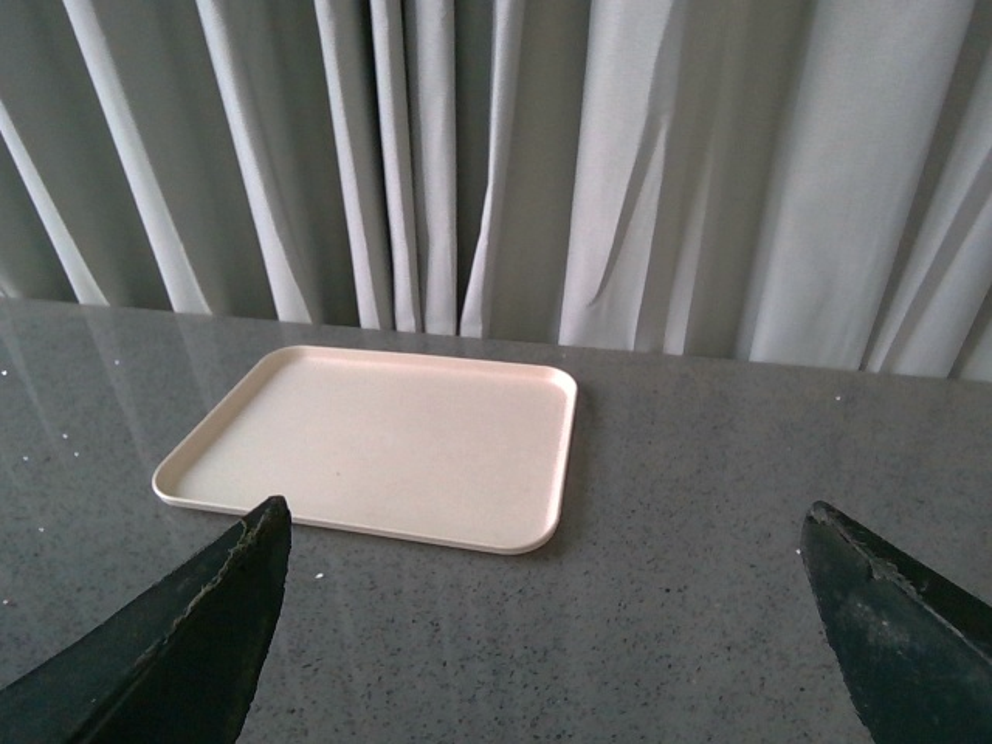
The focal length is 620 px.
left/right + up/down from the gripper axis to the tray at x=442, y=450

Go 53 mm to the left and 230 mm down.

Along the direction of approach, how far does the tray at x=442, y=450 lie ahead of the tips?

I'd say 328 mm.

